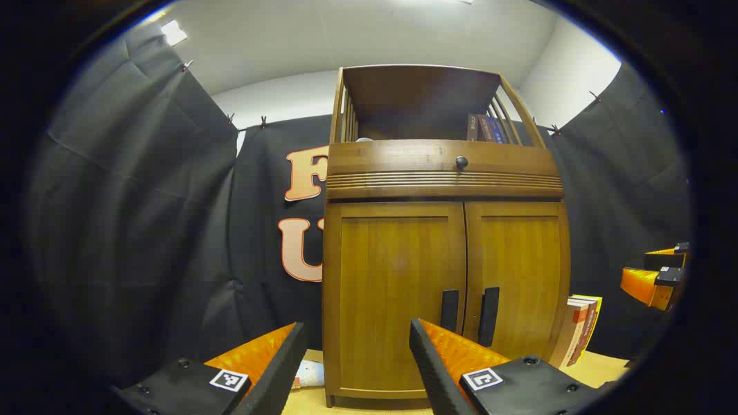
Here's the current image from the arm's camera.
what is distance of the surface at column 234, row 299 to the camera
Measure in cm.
80.1 centimetres.
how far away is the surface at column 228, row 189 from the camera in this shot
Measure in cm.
It's 96.9 centimetres away.
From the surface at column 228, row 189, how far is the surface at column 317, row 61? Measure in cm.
I'd say 196.1 centimetres.
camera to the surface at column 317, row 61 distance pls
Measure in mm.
Depth: 1885 millimetres.
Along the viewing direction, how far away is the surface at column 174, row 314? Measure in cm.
Looks like 49.0 centimetres.
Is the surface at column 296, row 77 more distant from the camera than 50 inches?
Yes
